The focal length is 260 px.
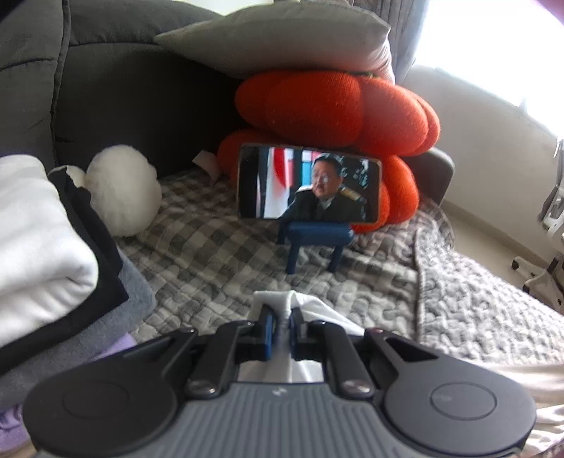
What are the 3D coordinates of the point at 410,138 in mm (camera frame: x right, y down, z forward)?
(186, -155, 315)

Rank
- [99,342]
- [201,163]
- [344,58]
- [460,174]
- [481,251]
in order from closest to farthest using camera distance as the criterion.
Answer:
[99,342] → [344,58] → [201,163] → [481,251] → [460,174]

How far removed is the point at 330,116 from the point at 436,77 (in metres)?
1.922

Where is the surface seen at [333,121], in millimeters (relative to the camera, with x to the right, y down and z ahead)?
(70, -160, 302)

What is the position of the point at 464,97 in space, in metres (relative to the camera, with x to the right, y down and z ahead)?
(1.386, -1.124, 1.353)

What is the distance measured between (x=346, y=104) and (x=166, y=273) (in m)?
0.294

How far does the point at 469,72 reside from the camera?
1.248 meters

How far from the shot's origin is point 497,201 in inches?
60.44

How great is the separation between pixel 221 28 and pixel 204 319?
40.0cm

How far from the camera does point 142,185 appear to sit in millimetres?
267

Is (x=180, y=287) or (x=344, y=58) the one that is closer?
(x=180, y=287)

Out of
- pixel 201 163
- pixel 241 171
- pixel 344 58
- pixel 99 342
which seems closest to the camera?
pixel 99 342

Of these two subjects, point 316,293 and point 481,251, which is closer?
point 316,293

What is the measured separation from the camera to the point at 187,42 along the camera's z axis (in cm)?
31.7

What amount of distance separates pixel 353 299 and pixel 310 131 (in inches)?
8.55

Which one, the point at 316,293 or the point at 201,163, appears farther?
the point at 201,163

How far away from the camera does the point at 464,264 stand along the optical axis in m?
0.359

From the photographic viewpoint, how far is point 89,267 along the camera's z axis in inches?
4.19

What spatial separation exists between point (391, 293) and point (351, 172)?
14.6 cm

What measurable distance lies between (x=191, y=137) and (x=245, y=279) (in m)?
0.311

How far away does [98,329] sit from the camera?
0.125 meters

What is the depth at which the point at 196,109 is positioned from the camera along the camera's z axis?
16.49 inches

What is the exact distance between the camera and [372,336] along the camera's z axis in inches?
3.53
